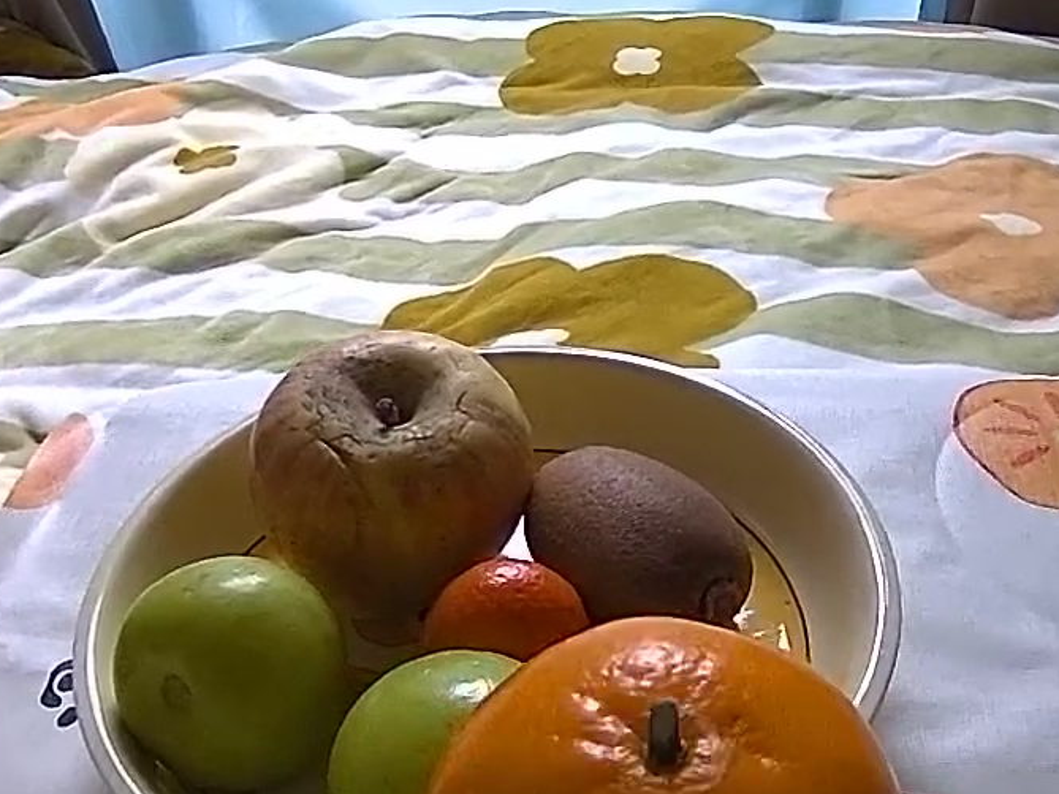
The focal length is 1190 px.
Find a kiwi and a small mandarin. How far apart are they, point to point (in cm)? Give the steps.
Kiwi: at (633, 532), depth: about 27.8 cm
Small mandarin: at (508, 612), depth: about 25.9 cm
Difference across the image: about 3.3 cm
Depth difference = 27.8 - 25.9 = 1.9 cm
Total distance = sqrt(difference across the image^2 + depth difference^2) = sqrt(3.3^2 + 1.9^2) = 3.8 cm
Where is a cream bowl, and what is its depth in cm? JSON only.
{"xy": [868, 560], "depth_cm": 28.1}
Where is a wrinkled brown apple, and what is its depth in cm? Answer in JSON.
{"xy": [391, 480], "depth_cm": 26.7}
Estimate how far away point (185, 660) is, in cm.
23.5
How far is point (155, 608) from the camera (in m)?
0.239
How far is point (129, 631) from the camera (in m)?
0.240
